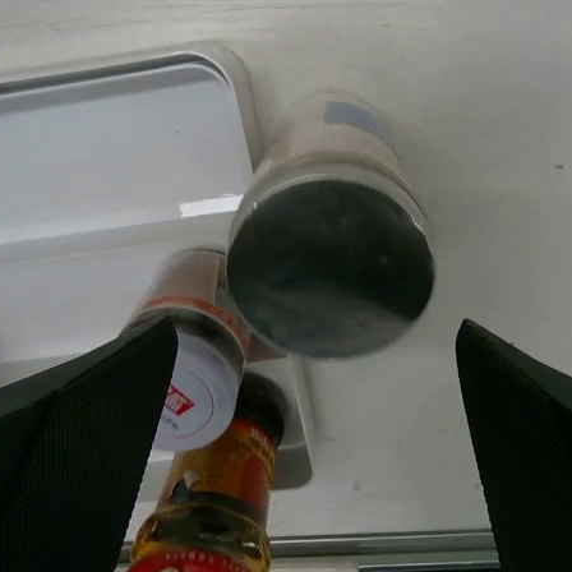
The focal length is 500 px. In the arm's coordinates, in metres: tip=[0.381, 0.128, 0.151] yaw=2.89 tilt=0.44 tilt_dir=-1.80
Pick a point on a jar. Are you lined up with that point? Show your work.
Jar: pixel (192, 379)
Where the gripper would land: (315, 328)
Gap right in the picture ~ -0.054 m
Gap up in the picture ~ -0.053 m
Picture right, in the arm's axes = (cos(yaw), sin(yaw)) = (cos(2.89), sin(2.89)) = (-0.969, 0.249)
Picture up, in the arm's axes = (-sin(yaw), cos(yaw)) = (-0.249, -0.969)
Move = gap right * picture right + gap up * picture up = -0.054 * (-0.969, 0.249) + (-0.053) * (-0.249, -0.969) = (0.066, 0.038) m
Goal = tip + move = (0.381, 0.128) + (0.066, 0.038) = (0.447, 0.166) m
Length of the move = sqrt(0.066**2 + 0.038**2) = 0.076 m
Lined up (within 0.02 m)? 0.076 >= 0.02, so no
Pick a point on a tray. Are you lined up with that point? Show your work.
Tray: pixel (93, 164)
Where the gripper would land: (315, 328)
Gap right in the picture ~ -0.124 m
Gap up in the picture ~ 0.017 m
Picture right, in the arm's axes = (cos(yaw), sin(yaw)) = (cos(2.89), sin(2.89)) = (-0.969, 0.249)
Picture up, in the arm's axes = (-sin(yaw), cos(yaw)) = (-0.249, -0.969)
Move = gap right * picture right + gap up * picture up = -0.124 * (-0.969, 0.249) + 0.017 * (-0.249, -0.969) = (0.116, -0.047) m
Goal = tip + move = (0.381, 0.128) + (0.116, -0.047) = (0.497, 0.081) m
Length of the move = sqrt(0.116**2 + (-0.047)**2) = 0.125 m
Lined up (within 0.02 m)? 0.125 >= 0.02, so no
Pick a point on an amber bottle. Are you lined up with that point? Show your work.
Amber bottle: pixel (212, 489)
Where the gripper would land: (315, 328)
Gap right in the picture ~ -0.054 m
Gap up in the picture ~ -0.123 m
Picture right, in the arm's axes = (cos(yaw), sin(yaw)) = (cos(2.89), sin(2.89)) = (-0.969, 0.249)
Picture up, in the arm's axes = (-sin(yaw), cos(yaw)) = (-0.249, -0.969)
Move = gap right * picture right + gap up * picture up = -0.054 * (-0.969, 0.249) + (-0.123) * (-0.249, -0.969) = (0.083, 0.106) m
Goal = tip + move = (0.381, 0.128) + (0.083, 0.106) = (0.464, 0.234) m
Length of the move = sqrt(0.083**2 + 0.106**2) = 0.135 m
Lined up (within 0.02 m)? 0.135 >= 0.02, so no
